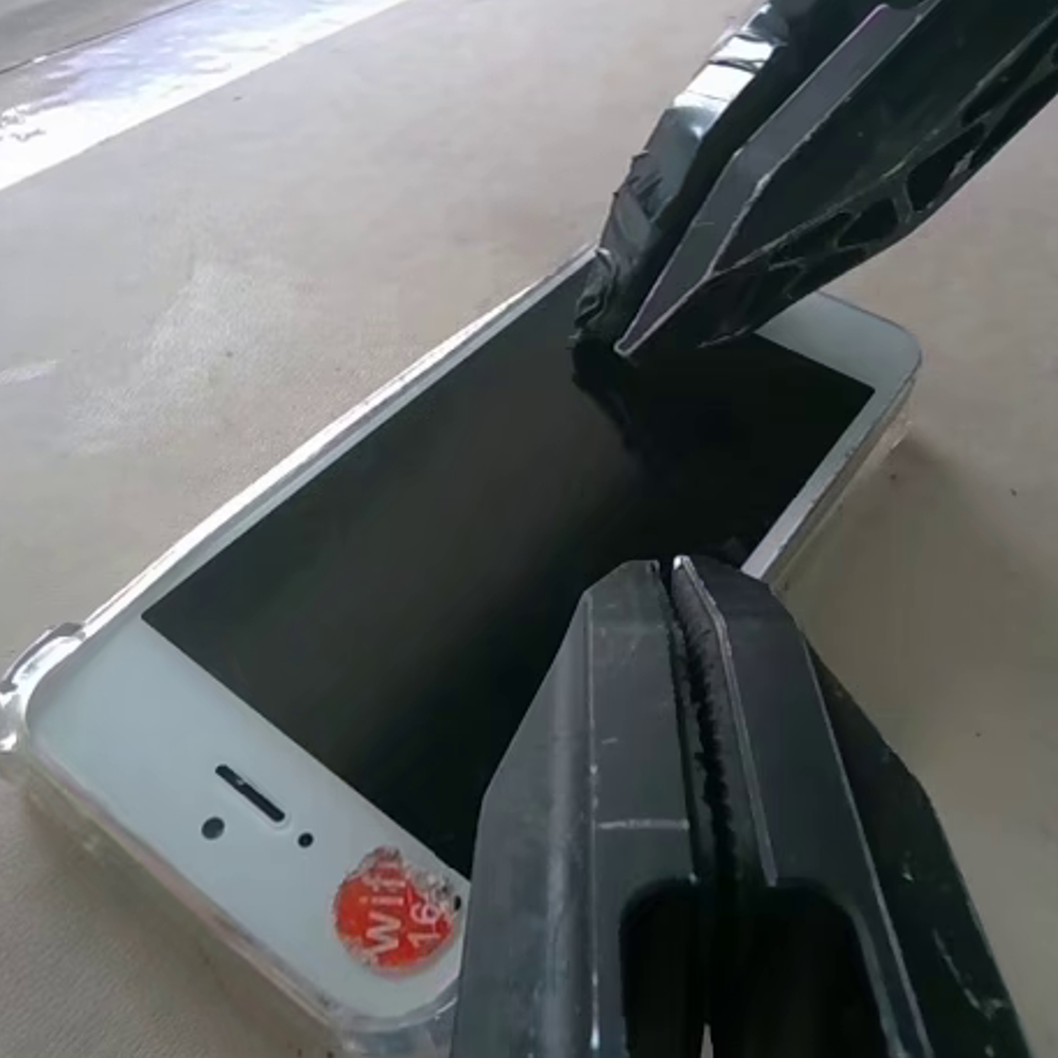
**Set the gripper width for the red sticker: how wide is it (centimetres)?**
About 1.1 centimetres, judging by the image.

